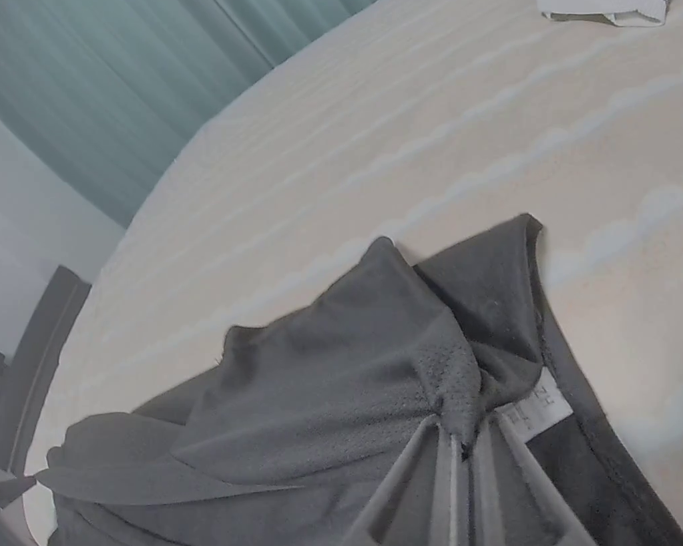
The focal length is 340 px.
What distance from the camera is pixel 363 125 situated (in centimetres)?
32.9

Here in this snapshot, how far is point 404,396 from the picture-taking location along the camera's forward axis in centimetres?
12.5

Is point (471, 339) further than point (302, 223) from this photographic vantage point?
No

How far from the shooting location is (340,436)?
0.14 metres

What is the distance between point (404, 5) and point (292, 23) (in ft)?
2.98

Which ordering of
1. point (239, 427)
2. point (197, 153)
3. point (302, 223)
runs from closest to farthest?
1. point (239, 427)
2. point (302, 223)
3. point (197, 153)

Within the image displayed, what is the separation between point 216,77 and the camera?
153.3 cm

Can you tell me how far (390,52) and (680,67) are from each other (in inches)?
15.70

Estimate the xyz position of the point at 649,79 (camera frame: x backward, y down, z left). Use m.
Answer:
(-0.130, -0.117, -0.176)

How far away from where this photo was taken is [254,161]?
0.50 meters

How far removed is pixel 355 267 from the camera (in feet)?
0.60

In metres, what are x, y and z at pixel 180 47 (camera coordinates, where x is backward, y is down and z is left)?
(-1.428, -0.991, 0.816)

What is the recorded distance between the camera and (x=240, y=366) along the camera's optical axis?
21.2cm

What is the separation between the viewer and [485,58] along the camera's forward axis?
25.9 centimetres

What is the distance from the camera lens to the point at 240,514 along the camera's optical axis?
16.9 centimetres

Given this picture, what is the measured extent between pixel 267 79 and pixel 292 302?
1.11 meters

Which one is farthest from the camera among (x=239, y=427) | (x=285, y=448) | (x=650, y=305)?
(x=239, y=427)

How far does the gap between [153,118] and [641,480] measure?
2.17m

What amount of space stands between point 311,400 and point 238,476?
0.07 metres

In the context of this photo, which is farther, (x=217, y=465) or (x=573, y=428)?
(x=217, y=465)

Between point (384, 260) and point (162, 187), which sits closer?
point (384, 260)

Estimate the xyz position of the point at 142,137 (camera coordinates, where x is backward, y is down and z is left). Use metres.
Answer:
(-1.827, -0.702, 1.151)

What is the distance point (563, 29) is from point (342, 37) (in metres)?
0.71
